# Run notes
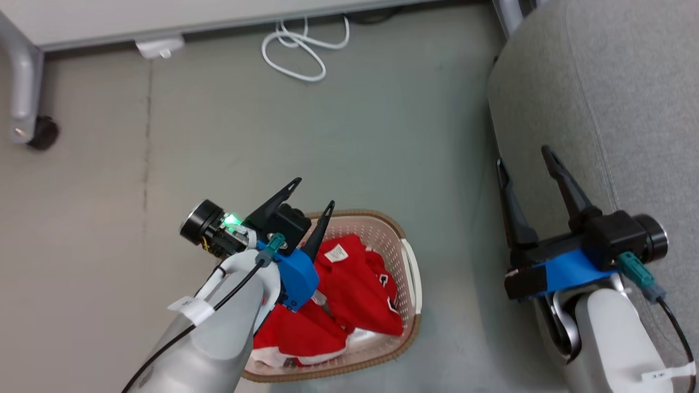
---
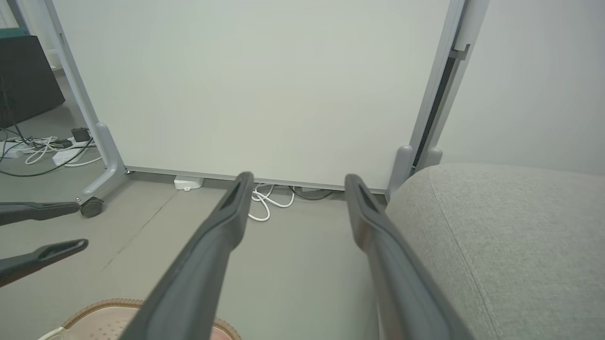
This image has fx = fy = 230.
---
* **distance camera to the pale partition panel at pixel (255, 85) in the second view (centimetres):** 61.0
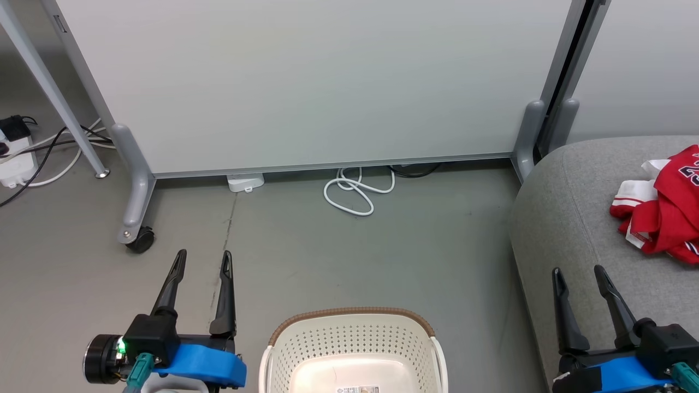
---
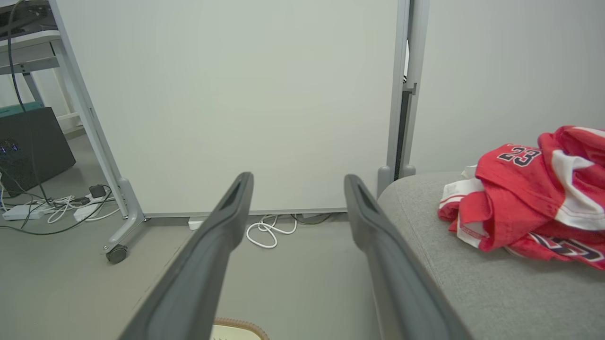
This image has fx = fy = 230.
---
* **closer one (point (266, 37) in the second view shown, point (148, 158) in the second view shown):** point (266, 37) in the second view shown
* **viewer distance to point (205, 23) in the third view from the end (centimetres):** 54.2
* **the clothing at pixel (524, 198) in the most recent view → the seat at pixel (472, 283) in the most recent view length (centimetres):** 11.0
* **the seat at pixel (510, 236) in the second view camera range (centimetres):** 23.4
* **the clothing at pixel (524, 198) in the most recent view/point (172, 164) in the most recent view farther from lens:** point (172, 164) in the most recent view
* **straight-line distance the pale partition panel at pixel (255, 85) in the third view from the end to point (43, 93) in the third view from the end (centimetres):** 188.7
